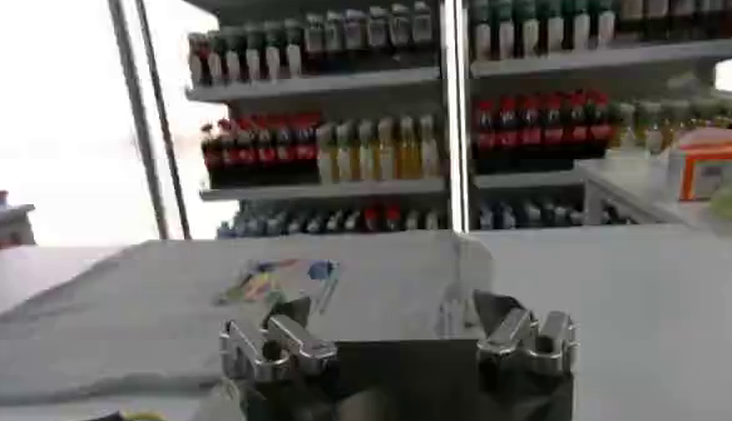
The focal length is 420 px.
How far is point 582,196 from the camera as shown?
142.8 cm

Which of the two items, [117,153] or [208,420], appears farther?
[117,153]

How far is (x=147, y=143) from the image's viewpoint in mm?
2228

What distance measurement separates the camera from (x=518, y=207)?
1430 mm

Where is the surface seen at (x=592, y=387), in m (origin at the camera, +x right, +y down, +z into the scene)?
(0.177, 0.139, 0.312)

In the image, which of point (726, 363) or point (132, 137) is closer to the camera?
point (726, 363)

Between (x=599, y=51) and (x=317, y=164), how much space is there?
954 millimetres

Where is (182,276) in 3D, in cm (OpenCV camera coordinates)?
(-24.6, 8.8, 56.5)

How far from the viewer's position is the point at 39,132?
92.75 inches

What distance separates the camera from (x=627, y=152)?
1.04 metres

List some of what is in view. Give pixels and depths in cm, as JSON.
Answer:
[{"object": "shirt", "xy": [168, 311], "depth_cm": 47.3}]

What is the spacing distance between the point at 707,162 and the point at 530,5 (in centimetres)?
78.2

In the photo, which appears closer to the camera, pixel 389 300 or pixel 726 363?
pixel 726 363

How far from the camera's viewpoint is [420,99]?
1657mm

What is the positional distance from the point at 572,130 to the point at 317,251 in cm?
102.2

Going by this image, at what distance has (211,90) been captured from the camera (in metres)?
1.45

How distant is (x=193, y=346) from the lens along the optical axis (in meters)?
0.40

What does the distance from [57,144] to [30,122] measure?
7.08 inches
